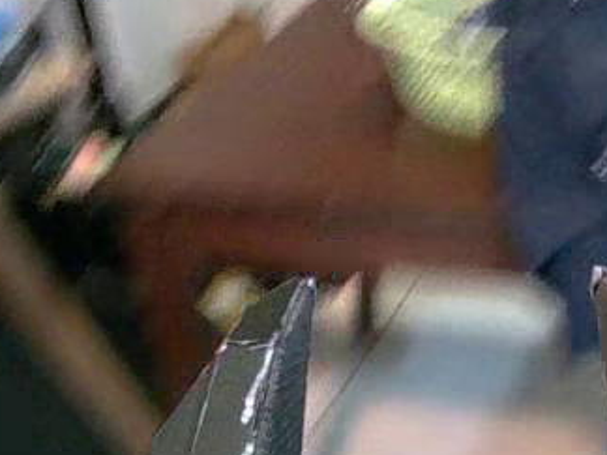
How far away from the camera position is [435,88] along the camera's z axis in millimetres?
644

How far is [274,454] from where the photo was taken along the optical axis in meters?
0.086

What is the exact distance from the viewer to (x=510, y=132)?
51.8 cm

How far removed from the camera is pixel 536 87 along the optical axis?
519 millimetres

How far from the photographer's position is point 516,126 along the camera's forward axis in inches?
20.36

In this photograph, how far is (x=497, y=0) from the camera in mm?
730

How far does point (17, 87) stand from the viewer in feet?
2.714
